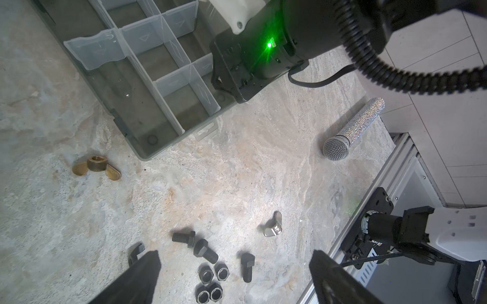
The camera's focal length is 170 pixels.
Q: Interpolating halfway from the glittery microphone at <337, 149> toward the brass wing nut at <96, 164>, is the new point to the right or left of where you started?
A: Left
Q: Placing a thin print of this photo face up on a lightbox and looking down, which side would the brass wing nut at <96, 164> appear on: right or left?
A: Left
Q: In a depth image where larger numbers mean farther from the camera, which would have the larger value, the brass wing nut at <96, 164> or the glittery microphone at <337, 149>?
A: The glittery microphone
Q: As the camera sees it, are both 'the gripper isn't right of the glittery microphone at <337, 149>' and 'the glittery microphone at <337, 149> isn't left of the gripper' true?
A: Yes
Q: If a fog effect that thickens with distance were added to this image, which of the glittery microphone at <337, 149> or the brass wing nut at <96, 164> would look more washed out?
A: The glittery microphone
